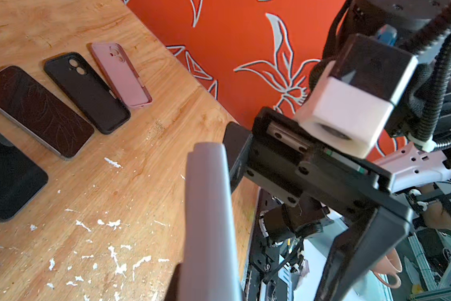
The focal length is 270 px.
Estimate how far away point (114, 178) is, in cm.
41.4
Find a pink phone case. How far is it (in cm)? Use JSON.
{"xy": [108, 53], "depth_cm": 55.5}
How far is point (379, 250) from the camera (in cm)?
15.9
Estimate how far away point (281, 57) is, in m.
0.720
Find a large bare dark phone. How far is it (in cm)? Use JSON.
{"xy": [10, 89], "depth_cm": 37.0}
